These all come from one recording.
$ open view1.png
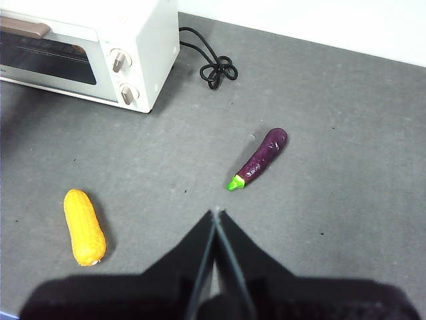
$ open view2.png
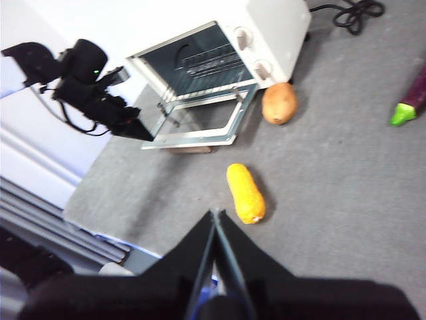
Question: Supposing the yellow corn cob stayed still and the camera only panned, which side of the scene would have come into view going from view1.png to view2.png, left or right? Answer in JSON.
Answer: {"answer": "left"}

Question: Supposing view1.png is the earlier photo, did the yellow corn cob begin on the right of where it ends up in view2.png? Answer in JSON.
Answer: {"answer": "no"}

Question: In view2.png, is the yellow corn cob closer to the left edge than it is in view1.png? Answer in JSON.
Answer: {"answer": "no"}

